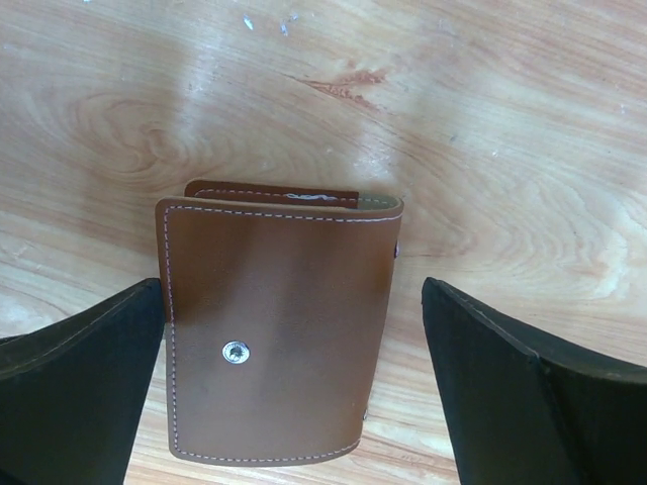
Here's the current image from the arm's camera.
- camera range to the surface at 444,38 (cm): 13.2
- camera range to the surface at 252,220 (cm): 12.8
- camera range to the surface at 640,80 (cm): 13.9
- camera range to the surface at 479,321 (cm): 10.6
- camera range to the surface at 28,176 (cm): 14.3
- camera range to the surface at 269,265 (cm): 13.3
